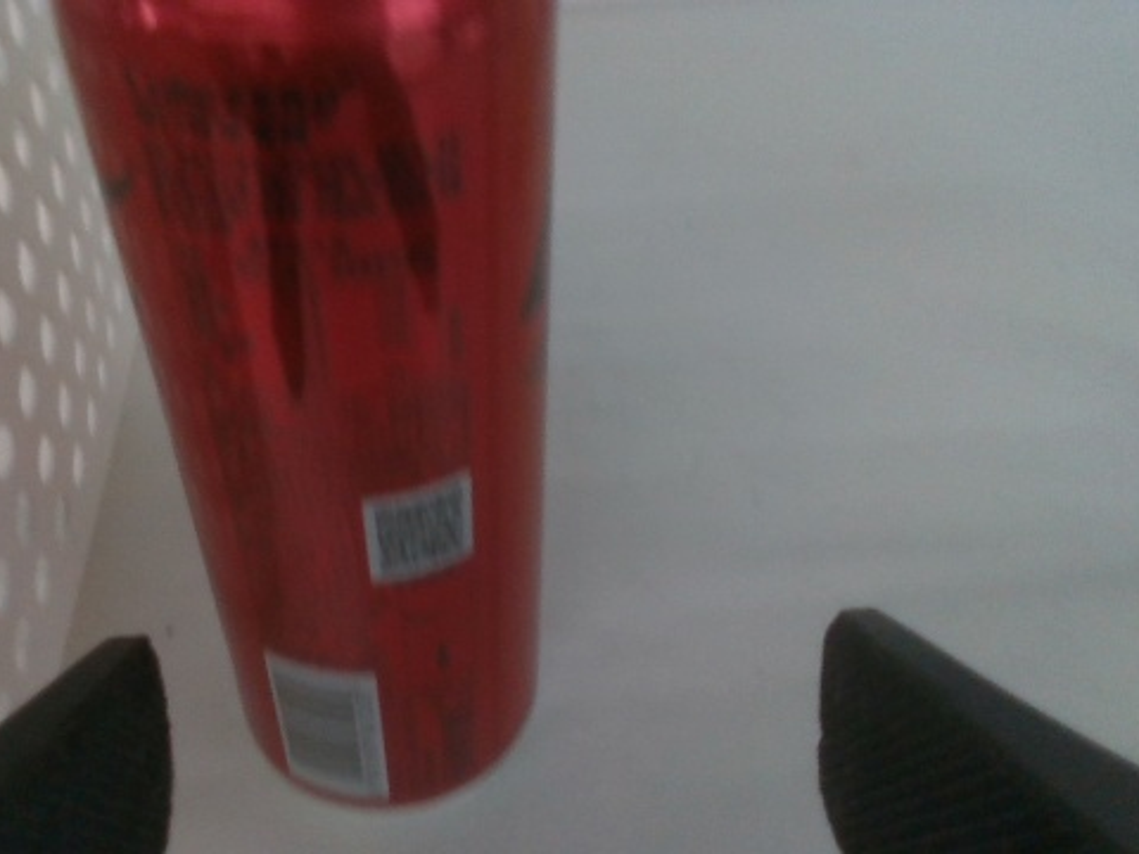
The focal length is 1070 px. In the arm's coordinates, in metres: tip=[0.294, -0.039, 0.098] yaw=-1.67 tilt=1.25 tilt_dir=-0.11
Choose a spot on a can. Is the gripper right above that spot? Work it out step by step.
Can: pixel (335, 357)
Spot straight below the gripper: below the image
Offset right in the image ≈ -0.019 m
Offset up in the image ≈ 0.032 m
Image right, in the arm's axes = (cos(yaw), sin(yaw)) = (cos(-1.67), sin(-1.67)) = (-0.099, -0.995)
Image up, in the arm's axes = (-sin(yaw), cos(yaw)) = (0.995, -0.099)
Move = offset right * image right + offset up * image up = -0.019 * (-0.099, -0.995) + 0.032 * (0.995, -0.099) = (0.034, 0.016) m
Target = tip + move = (0.294, -0.039) + (0.034, 0.016) = (0.328, -0.023) m
Length of the move = sqrt(0.034^2 + 0.016^2) = 0.038 m
Lined up (within 0.02 m)? 0.038 >= 0.02, so no
